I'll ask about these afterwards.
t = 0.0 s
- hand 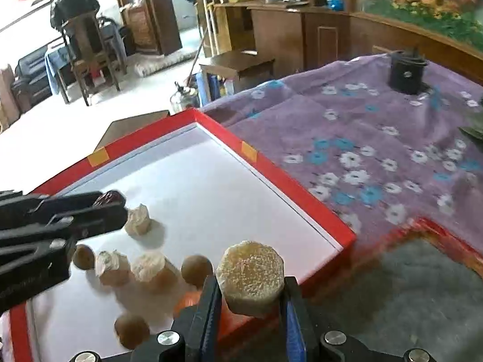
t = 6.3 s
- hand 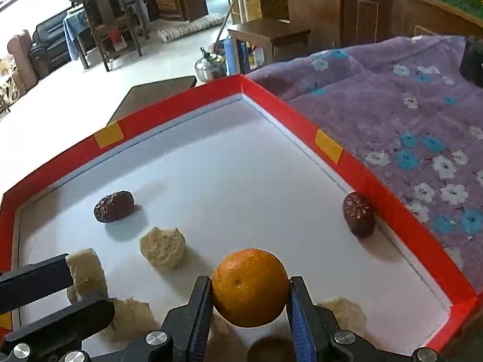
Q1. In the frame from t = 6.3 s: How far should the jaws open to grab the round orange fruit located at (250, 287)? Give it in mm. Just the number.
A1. 32

